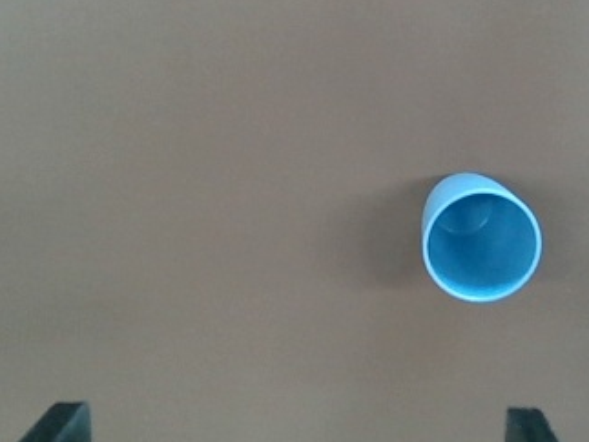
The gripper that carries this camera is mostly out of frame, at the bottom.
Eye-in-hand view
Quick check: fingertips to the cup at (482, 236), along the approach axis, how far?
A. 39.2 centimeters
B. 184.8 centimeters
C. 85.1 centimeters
A. 39.2 centimeters

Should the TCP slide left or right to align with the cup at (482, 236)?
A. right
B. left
A. right

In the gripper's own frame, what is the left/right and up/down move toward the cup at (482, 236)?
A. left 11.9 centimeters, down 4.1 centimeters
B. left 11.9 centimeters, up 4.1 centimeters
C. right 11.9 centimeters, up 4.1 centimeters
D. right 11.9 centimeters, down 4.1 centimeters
D. right 11.9 centimeters, down 4.1 centimeters

